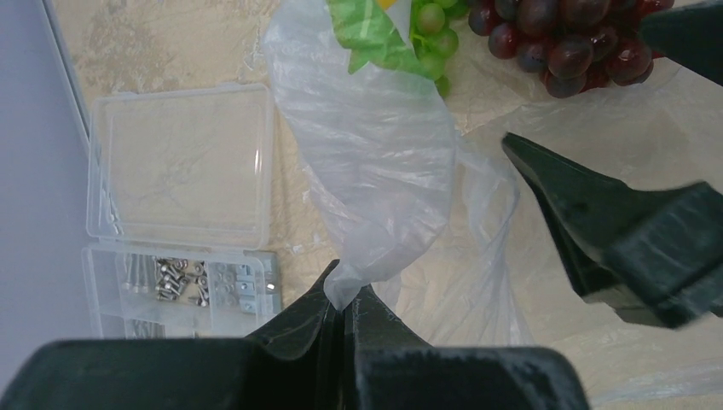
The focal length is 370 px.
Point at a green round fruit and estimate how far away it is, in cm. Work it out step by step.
Pixel: (437, 17)
Edge pixels: (416, 18), (445, 18)
Size in the image = 445 - 416 = 29 px
Physical size ~ 1.8 cm
Distance from the camera = focal length * physical size / size in the image = 370 * 1.8 / 29 = 23.0 cm
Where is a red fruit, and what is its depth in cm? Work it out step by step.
Pixel: (506, 34)
Edge pixels: (489, 36), (517, 44)
Size in the image = sqrt((517 - 489)**2 + (44 - 36)**2) = 29 px
Physical size ~ 1.6 cm
Distance from the camera = focal length * physical size / size in the image = 370 * 1.6 / 29 = 20.4 cm
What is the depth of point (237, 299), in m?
0.319
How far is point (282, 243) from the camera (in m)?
0.323
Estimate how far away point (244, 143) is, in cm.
31.9
